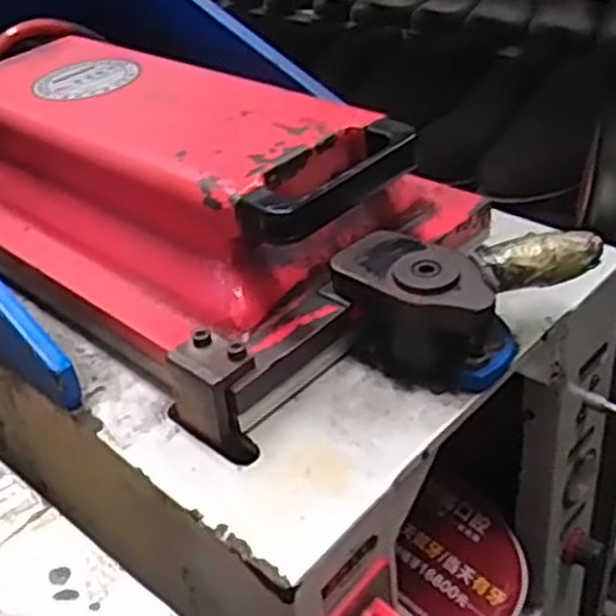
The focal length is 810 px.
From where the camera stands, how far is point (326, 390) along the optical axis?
22.17 inches

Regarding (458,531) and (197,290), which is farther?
(458,531)

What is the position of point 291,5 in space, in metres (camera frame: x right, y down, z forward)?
(-0.028, -0.512, 1.344)

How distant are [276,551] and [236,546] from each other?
0.92 inches

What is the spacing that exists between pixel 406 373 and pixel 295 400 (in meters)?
0.08

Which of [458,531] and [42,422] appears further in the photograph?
[458,531]

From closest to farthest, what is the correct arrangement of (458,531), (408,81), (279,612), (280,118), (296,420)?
(279,612), (296,420), (280,118), (458,531), (408,81)

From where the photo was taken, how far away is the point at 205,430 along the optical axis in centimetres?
52.7

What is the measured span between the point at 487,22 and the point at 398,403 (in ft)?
2.34

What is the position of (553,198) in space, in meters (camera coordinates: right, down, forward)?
(0.255, -0.114, 0.846)

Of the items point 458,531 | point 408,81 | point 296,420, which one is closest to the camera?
point 296,420

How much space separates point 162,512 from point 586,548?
0.49 meters

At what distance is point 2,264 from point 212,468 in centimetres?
29.4

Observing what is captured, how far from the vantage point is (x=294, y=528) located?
47.6cm

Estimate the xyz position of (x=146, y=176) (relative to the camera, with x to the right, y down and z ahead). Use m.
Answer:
(-0.115, -0.093, 0.570)

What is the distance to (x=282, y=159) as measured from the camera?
1.816ft

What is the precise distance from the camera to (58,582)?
1.509ft

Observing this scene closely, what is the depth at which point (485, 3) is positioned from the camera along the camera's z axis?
110.5 centimetres

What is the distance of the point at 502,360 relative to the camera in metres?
0.56

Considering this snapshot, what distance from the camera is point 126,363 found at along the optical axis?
1.971 ft

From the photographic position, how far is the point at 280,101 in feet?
2.12

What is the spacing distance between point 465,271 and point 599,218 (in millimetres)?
260
